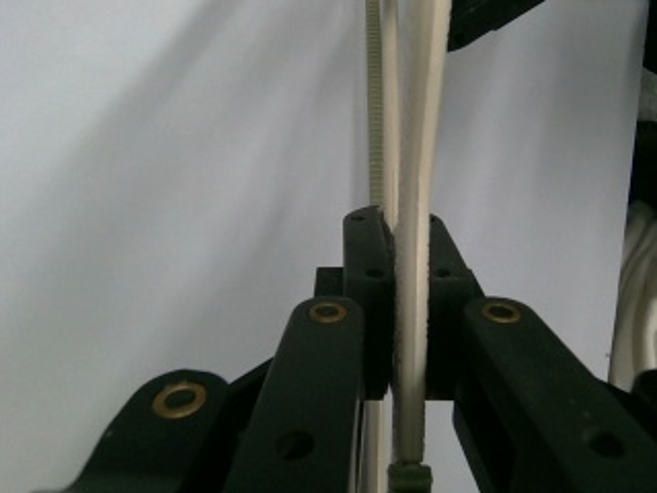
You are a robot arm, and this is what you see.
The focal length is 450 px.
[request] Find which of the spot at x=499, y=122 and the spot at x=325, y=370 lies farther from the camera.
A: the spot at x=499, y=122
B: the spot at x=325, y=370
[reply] A
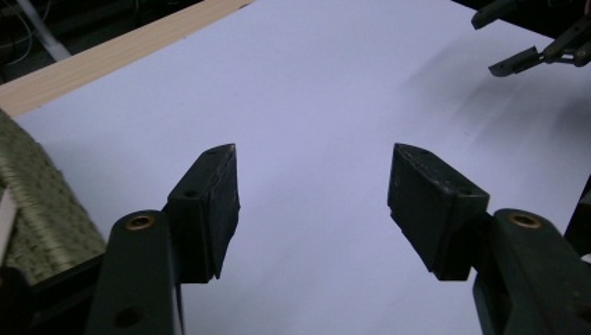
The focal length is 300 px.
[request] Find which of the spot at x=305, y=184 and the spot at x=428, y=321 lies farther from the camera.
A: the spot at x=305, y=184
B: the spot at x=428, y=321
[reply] A
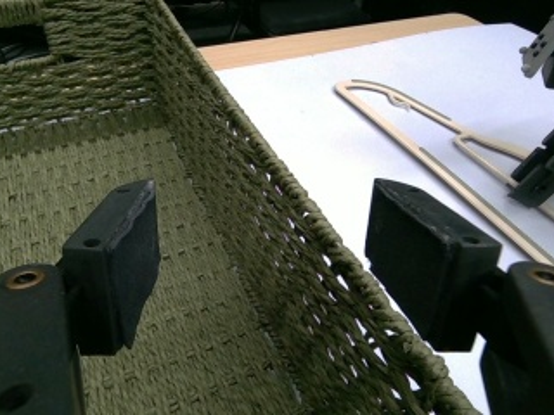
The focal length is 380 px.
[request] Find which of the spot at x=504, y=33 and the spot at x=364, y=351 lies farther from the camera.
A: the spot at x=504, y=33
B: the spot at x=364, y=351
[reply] A
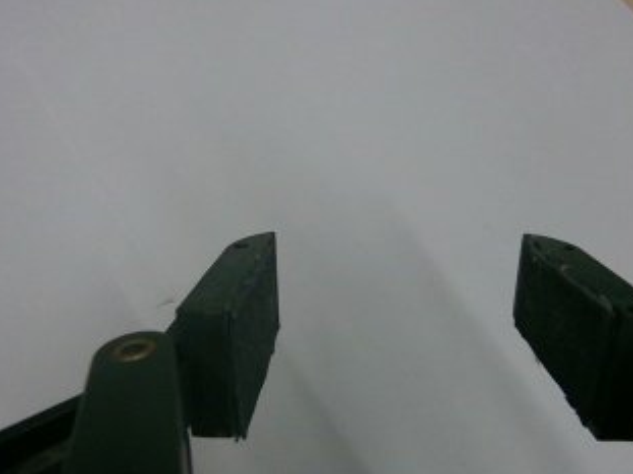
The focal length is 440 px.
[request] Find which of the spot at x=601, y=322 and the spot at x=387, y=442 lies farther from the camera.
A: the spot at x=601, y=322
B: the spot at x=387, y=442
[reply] B
